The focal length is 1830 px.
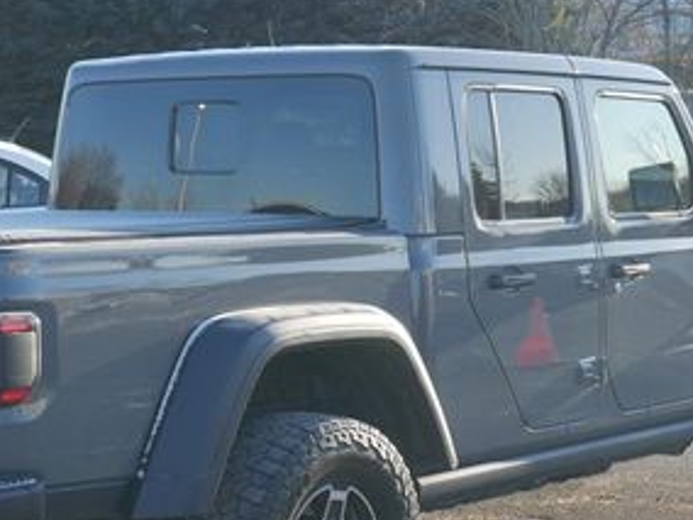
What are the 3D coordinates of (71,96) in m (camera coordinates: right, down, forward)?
(-1.08, -0.65, 7.21)

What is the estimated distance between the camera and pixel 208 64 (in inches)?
264

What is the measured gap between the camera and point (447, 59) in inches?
252

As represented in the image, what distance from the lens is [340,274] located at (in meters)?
5.70

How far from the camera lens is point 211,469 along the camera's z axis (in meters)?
5.11

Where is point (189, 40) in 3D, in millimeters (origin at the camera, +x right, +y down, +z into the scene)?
(-3100, -4324, 36121)

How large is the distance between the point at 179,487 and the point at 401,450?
1169mm

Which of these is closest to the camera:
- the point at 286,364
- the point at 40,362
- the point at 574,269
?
the point at 40,362

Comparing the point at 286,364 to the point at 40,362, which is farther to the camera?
the point at 286,364

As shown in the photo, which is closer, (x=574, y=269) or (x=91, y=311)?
(x=91, y=311)

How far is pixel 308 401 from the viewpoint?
594 centimetres

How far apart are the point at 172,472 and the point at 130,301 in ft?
1.61

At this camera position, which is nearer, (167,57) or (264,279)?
(264,279)

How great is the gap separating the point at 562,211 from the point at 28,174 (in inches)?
240

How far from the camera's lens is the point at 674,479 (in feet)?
30.0

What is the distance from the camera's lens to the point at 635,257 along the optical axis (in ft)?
23.3

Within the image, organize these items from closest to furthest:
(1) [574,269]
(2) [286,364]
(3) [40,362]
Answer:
1. (3) [40,362]
2. (2) [286,364]
3. (1) [574,269]

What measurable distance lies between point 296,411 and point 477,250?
0.95 metres

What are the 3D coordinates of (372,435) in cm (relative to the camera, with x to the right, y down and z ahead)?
(8, 54, 560)

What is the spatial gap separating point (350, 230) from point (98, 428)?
51.6 inches

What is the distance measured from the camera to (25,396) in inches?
189

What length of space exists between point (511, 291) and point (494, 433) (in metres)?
0.49

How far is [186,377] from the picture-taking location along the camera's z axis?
5159 millimetres
